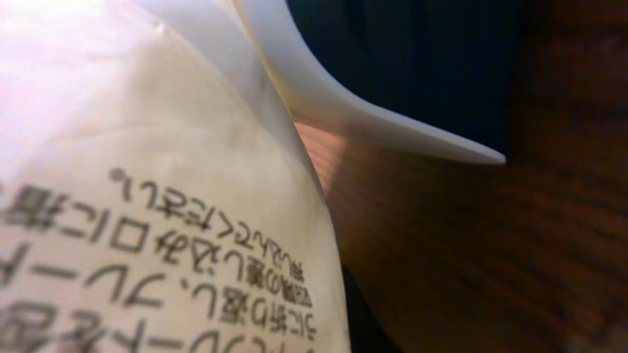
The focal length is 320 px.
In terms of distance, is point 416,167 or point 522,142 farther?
point 416,167

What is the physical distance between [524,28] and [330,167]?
0.113 meters

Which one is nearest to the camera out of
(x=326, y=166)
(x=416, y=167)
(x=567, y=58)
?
(x=567, y=58)

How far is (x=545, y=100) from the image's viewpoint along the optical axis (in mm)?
66

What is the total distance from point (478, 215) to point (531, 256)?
0.016 metres

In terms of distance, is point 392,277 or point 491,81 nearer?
point 491,81

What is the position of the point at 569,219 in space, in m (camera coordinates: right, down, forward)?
(0.049, 0.008, 0.060)

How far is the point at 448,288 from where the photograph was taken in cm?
8.8

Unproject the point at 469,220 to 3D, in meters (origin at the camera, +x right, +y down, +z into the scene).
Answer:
(0.041, 0.012, 0.083)

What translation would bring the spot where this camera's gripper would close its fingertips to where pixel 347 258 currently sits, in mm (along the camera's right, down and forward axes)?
(17, 4, 52)

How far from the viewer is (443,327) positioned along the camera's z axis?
0.089 meters

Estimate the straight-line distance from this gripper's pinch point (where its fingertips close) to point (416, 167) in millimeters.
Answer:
52

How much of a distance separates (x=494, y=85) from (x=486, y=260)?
4.2cm

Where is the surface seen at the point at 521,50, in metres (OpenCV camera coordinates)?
(0.047, -0.028, 0.071)

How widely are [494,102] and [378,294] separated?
81mm

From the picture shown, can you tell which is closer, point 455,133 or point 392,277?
point 455,133

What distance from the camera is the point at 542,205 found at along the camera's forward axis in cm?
6.5

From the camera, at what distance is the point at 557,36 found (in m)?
0.064

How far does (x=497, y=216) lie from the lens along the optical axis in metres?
0.075

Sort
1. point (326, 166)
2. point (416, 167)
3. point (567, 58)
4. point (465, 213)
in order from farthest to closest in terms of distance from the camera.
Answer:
point (326, 166)
point (416, 167)
point (465, 213)
point (567, 58)

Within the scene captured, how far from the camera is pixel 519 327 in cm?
6.9

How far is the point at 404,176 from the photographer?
110mm

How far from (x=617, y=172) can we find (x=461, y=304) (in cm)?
4.7

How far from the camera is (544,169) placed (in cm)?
6.5

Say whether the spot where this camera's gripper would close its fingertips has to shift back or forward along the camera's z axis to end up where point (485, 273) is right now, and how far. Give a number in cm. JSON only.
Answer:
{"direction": "back", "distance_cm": 1.7}
